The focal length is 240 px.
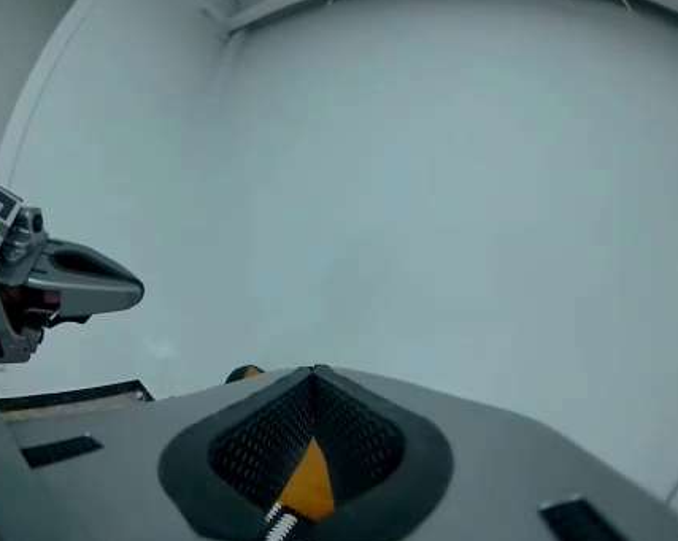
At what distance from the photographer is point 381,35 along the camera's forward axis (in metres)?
0.829

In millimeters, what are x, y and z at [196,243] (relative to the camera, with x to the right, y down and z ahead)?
(-782, -139, 1171)

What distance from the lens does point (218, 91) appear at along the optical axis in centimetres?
115.6

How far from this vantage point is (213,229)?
112.5 centimetres

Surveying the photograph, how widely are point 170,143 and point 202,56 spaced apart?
0.668 metres

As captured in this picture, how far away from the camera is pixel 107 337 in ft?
3.219

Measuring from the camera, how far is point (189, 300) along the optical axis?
45.70 inches

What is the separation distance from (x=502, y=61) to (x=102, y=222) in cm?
195.1

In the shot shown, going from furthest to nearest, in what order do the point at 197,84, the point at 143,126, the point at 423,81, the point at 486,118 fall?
1. the point at 197,84
2. the point at 143,126
3. the point at 423,81
4. the point at 486,118

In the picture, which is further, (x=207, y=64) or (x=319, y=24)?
(x=207, y=64)

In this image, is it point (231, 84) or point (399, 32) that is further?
point (231, 84)

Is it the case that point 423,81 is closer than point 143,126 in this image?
Yes

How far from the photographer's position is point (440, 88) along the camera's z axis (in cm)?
73.7

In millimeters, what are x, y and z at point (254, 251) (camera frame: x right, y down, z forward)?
(-370, -81, 1011)

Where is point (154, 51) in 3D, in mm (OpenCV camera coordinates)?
(-1028, -1240, 800)

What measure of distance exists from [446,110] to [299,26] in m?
1.130

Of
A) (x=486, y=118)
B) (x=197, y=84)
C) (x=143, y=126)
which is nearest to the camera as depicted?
(x=486, y=118)

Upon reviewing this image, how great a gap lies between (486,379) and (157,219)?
169.4cm

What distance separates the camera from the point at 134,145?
91.0cm

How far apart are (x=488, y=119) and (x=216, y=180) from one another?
128.8 cm

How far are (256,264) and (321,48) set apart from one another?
117.0cm

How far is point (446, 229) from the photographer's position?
2.401 ft

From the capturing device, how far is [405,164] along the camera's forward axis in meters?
0.790
